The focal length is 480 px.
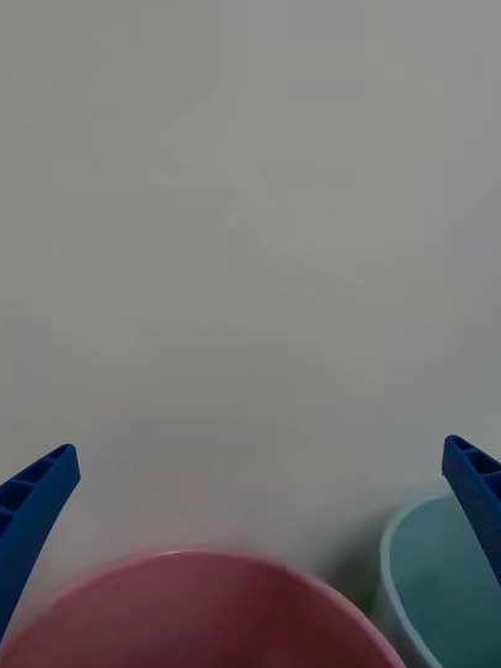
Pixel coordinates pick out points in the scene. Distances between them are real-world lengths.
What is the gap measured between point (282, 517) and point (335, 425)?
60mm

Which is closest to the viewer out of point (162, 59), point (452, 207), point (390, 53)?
point (162, 59)

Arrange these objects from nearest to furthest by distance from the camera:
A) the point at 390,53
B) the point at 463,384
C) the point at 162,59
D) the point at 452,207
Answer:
the point at 162,59
the point at 390,53
the point at 452,207
the point at 463,384

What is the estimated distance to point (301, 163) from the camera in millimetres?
198

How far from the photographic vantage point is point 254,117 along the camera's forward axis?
0.611ft

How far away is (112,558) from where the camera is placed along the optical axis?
0.24 m

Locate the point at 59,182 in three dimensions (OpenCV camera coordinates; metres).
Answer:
(-0.067, -0.053, 0.168)

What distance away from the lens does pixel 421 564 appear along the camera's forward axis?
0.29 metres

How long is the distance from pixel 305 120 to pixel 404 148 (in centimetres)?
5.3

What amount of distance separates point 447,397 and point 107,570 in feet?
0.66

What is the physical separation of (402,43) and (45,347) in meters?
0.20

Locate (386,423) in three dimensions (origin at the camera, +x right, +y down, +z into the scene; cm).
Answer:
(7.6, 5.0, 26.9)

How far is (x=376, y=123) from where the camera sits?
207 millimetres

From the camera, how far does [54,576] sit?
0.736ft

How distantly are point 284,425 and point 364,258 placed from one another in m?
0.09

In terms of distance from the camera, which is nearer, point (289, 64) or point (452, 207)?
point (289, 64)

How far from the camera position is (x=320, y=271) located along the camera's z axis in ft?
0.71

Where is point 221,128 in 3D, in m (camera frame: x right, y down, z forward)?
(-0.011, -0.079, 0.182)

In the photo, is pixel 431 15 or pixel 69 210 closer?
pixel 69 210

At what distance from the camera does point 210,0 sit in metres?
0.17

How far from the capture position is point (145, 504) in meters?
0.23

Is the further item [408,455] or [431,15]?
[408,455]

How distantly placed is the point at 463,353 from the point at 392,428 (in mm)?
59
